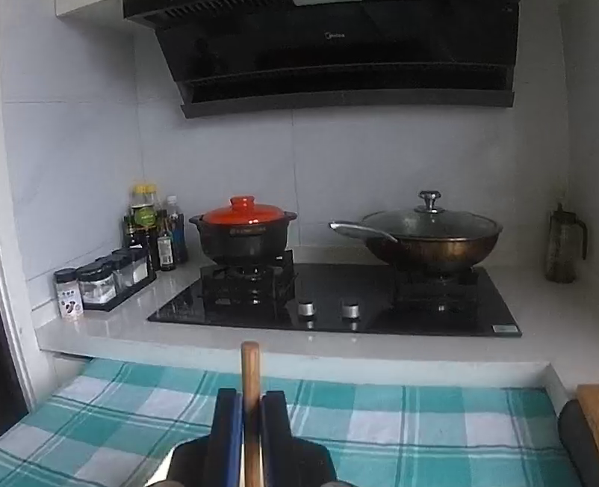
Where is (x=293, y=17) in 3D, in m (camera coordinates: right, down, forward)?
(-0.002, -0.538, 1.003)

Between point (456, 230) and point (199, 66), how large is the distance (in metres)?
0.745

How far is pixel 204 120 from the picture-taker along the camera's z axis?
1309mm

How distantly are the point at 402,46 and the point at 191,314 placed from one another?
78.9cm

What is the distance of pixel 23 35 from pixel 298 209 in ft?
2.846

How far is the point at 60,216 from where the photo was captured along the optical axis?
988 mm

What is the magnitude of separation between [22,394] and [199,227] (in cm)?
57.3

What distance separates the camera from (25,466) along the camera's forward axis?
52.5 centimetres

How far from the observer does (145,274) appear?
1.182m

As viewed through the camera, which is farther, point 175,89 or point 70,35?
point 175,89

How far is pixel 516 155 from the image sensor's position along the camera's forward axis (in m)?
1.149

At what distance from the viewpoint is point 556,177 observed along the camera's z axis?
1.133 m

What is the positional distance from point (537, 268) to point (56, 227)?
1.256 metres

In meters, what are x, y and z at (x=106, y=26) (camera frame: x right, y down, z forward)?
(-0.529, -0.632, 1.124)

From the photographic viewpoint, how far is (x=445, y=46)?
0.988 metres

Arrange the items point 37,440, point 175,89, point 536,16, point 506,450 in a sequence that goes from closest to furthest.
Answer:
1. point 506,450
2. point 37,440
3. point 536,16
4. point 175,89

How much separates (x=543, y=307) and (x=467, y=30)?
2.118ft

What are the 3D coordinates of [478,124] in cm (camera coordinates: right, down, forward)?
(49.0, -32.5, 115.6)

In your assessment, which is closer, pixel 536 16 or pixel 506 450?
pixel 506 450

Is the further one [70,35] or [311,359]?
[70,35]

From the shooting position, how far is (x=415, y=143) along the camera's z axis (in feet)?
3.954

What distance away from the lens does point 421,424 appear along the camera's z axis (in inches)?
25.00

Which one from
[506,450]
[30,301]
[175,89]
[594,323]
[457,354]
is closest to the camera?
[506,450]
